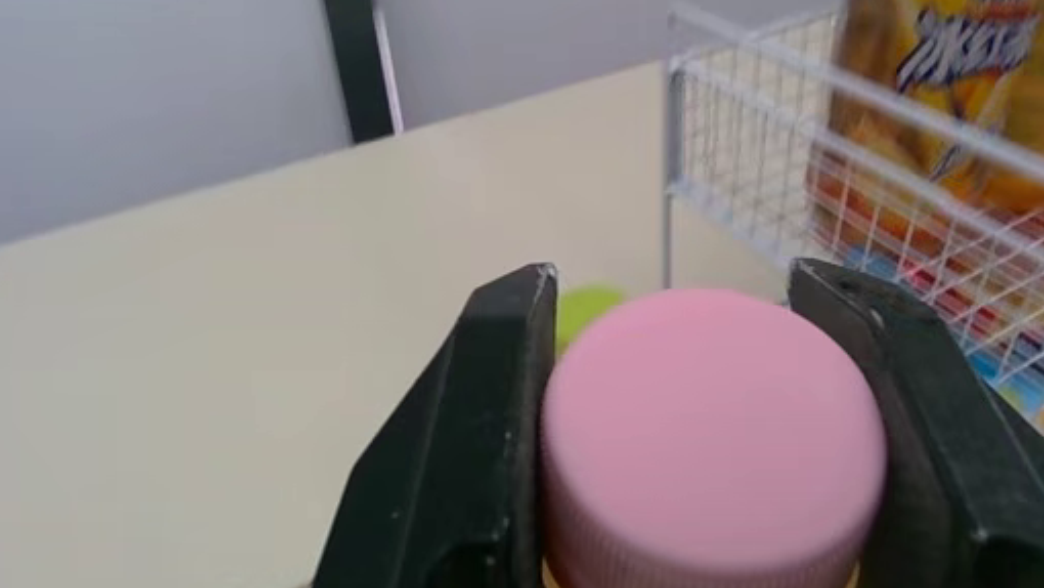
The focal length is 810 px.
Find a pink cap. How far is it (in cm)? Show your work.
Pixel: (713, 433)
Endpoints: (543, 438), (871, 520)
Size in the image = sqrt((871 - 543)**2 + (520 - 438)**2) = 338 px
True size ~ 2.8 cm
Distance = focal length * true size / size in the image = 810 * 2.8 / 338 = 6.7 cm
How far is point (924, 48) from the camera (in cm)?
21.9
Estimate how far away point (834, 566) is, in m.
0.065
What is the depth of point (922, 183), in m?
0.230
